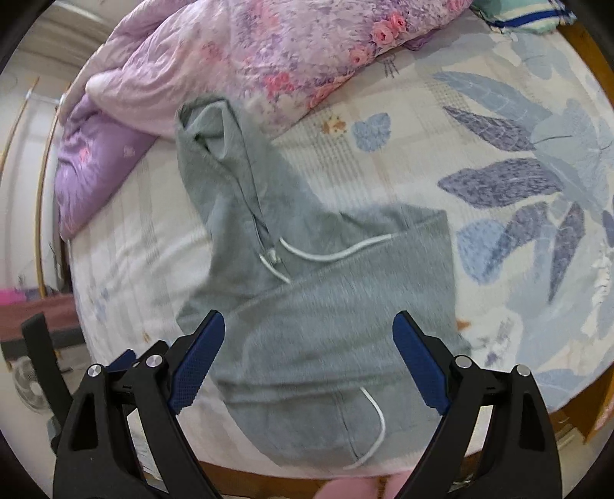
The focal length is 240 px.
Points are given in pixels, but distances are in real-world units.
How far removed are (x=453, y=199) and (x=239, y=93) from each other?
0.354m

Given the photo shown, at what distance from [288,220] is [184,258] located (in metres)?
0.232

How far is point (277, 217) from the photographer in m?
0.343

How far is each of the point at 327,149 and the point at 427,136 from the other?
15.2 cm

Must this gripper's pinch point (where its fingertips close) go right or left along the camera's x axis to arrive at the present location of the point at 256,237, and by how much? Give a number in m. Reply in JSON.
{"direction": "left", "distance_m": 0.076}

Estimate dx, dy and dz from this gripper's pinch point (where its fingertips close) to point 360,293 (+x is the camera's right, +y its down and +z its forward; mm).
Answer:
(72, 21, 182)

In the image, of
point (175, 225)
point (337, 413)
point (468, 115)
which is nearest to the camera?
point (468, 115)

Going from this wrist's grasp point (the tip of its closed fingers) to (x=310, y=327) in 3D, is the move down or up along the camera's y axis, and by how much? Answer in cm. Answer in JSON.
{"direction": "down", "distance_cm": 7.3}

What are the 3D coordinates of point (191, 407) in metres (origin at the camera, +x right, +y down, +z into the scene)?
(-0.279, 0.380, 0.435)

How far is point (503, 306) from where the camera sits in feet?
0.790

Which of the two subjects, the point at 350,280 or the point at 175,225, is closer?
the point at 350,280

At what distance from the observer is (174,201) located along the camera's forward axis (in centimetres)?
42.8

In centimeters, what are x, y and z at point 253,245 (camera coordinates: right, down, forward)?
(-8.1, -1.0, 35.7)

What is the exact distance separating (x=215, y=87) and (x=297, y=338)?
43.8cm

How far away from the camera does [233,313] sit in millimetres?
371

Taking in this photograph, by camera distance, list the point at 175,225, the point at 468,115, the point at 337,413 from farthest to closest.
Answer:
the point at 175,225 > the point at 337,413 > the point at 468,115

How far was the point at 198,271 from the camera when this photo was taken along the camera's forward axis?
404 mm

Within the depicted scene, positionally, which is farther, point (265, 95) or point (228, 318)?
point (228, 318)

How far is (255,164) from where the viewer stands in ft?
1.100

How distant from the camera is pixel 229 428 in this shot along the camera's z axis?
0.398 m

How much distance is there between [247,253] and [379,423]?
13.82 inches

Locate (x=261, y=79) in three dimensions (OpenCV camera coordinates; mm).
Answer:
(-67, -255, 280)

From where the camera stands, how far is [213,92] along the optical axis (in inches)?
12.50

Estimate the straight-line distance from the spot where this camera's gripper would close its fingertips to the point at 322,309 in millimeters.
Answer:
204

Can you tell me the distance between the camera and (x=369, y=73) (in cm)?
30.0

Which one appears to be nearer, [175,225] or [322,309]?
[322,309]

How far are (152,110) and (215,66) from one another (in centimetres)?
16.7
